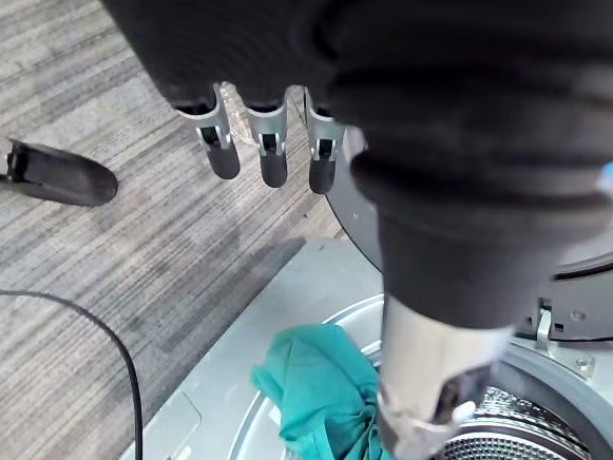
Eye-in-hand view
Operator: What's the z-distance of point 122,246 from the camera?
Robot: Around 18.5 inches.
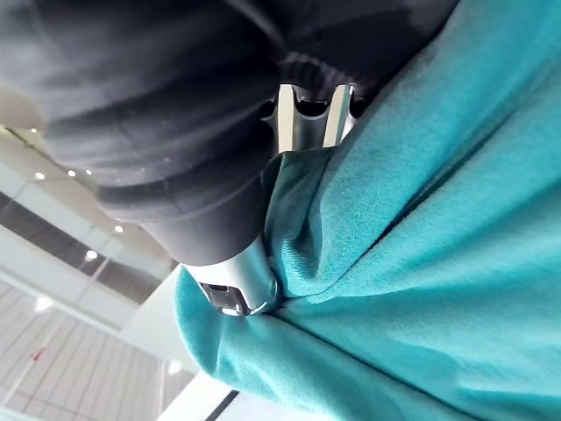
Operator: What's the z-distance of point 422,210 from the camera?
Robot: Around 2.7 inches.
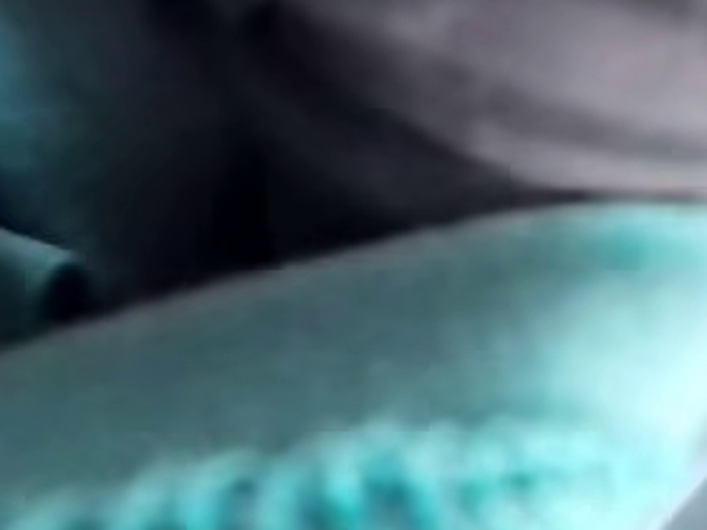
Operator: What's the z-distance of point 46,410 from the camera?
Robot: Around 1.9 inches.
